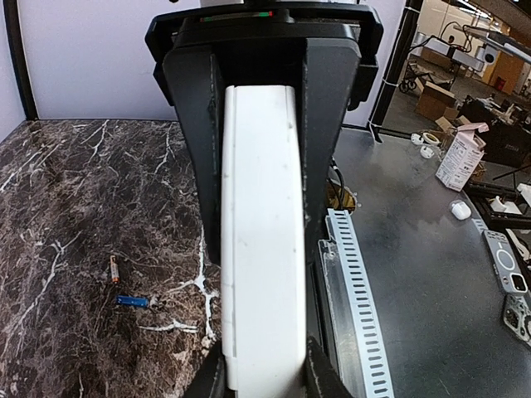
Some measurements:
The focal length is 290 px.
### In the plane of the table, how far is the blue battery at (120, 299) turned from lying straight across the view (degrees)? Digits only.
4

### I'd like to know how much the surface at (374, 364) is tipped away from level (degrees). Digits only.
0

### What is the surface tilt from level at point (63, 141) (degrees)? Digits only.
0

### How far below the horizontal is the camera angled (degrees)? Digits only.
42

